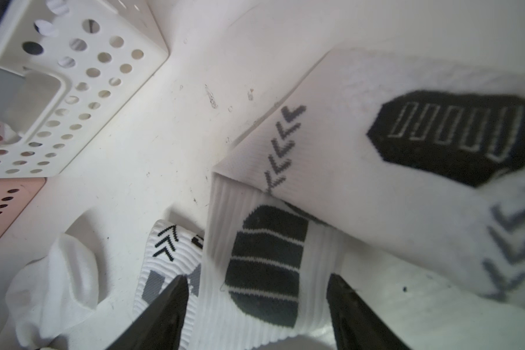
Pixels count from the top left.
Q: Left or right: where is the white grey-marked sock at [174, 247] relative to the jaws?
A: Left.
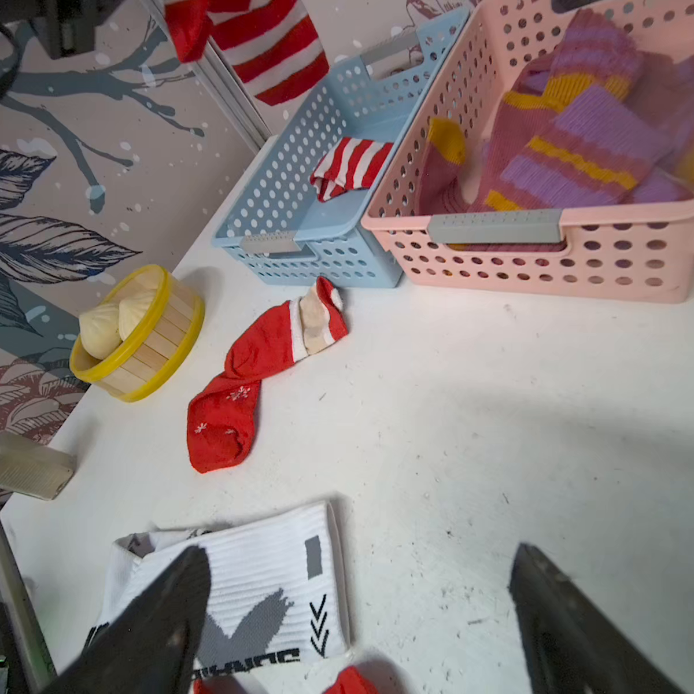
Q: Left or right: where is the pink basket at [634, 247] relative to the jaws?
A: Right.
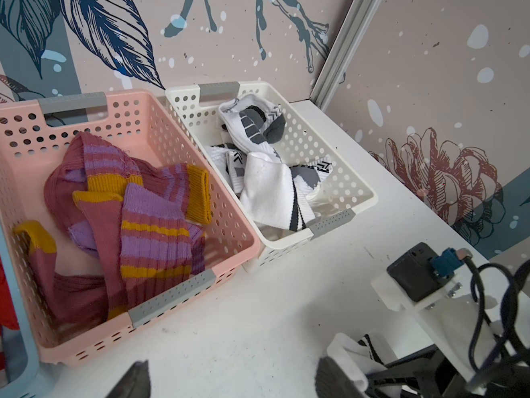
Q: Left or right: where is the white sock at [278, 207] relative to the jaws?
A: Right.
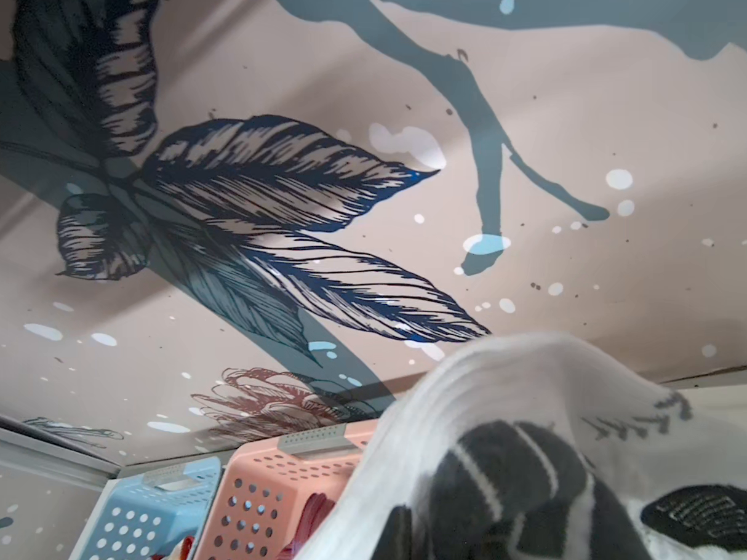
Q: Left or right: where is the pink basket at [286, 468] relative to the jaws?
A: Left.
